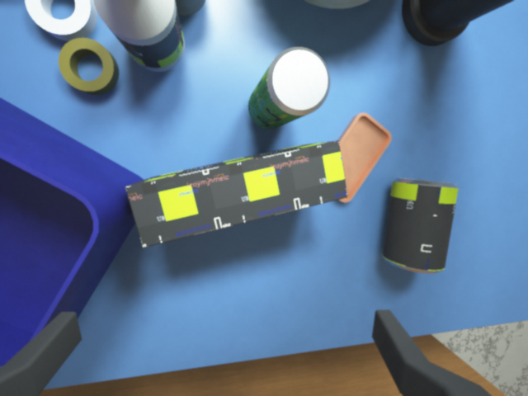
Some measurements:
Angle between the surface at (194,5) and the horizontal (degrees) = 89
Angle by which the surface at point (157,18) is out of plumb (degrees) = 34
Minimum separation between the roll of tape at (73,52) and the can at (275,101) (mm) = 147
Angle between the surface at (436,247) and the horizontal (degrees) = 1
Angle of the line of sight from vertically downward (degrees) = 13
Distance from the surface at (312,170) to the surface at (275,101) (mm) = 69
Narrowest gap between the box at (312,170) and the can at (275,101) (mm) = 27
